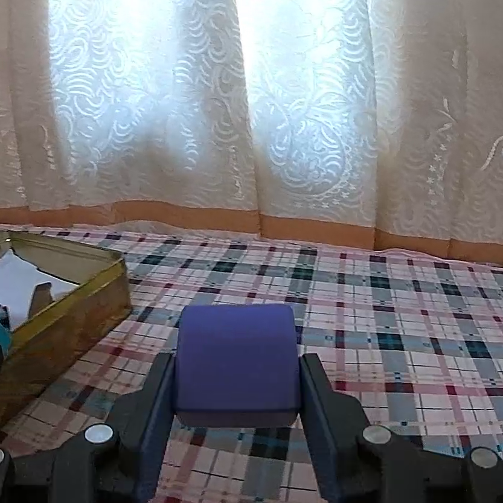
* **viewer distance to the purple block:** 10.9cm
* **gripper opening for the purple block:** 3.8cm
